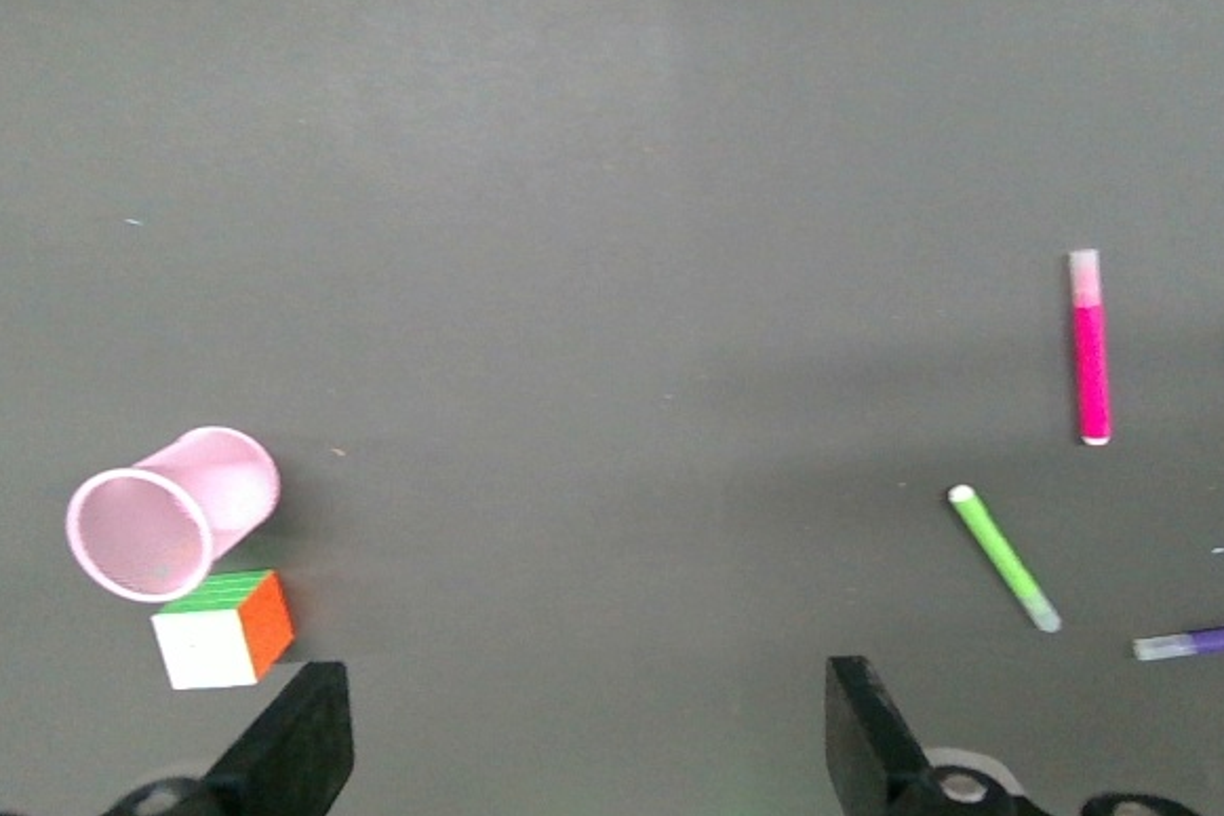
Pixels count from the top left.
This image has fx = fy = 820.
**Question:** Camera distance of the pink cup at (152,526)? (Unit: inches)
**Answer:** Roughly 21.5 inches.

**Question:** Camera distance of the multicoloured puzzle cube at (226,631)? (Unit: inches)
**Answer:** Roughly 21.9 inches.

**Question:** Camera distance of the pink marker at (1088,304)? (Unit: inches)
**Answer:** Roughly 20.6 inches.

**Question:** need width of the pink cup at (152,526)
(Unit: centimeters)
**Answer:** Around 8.4 centimeters, I'd say.

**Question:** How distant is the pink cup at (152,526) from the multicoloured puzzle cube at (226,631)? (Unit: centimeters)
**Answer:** The distance is about 8.7 centimeters.

